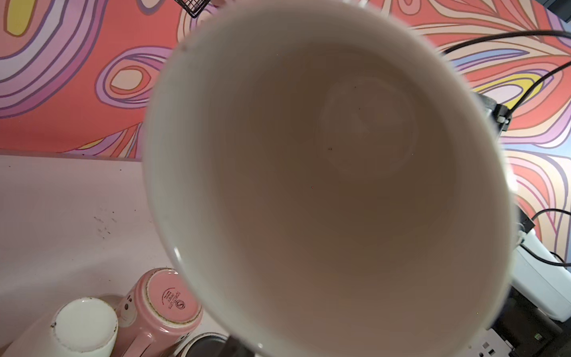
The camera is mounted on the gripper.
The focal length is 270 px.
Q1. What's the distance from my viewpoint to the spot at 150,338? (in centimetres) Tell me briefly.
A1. The camera is 29.0 cm from the spot at 150,338.

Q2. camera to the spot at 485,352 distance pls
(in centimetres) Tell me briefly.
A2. Looks like 36.1 cm.

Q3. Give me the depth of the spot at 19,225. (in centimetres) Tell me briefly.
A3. I'd say 40.1 cm.

